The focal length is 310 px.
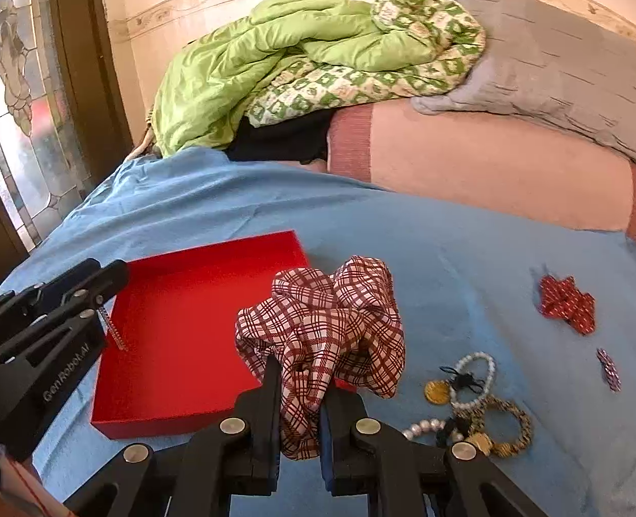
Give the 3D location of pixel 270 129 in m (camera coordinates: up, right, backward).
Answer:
(0.300, -0.106, -0.677)

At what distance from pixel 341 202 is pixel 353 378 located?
0.466 meters

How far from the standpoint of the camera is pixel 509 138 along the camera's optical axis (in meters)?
0.505

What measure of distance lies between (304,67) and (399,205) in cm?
39.3

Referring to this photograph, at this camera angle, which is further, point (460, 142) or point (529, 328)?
point (460, 142)

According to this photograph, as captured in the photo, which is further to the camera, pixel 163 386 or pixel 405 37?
pixel 405 37

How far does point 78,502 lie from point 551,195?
0.727m

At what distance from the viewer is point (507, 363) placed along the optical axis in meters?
0.270

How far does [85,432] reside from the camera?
0.204m

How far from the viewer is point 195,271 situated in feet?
1.302

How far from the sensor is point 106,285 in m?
0.150

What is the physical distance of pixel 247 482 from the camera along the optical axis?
5.7 cm

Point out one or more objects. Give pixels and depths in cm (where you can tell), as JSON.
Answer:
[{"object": "small dark-red clip", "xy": [608, 370]}, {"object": "strand", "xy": [115, 330]}, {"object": "blue bedsheet", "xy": [453, 279], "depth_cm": 38.0}, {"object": "red bow", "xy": [567, 304]}, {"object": "red tray", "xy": [198, 330], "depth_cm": 31.7}, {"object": "plaid scrunchie", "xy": [325, 335], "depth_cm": 10.2}]

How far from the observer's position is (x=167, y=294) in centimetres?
36.0

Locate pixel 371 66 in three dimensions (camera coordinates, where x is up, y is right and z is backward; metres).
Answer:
(0.385, 0.112, -0.536)

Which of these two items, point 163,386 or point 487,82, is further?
point 487,82

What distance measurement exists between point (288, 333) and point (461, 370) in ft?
0.790

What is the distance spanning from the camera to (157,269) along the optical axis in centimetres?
38.4
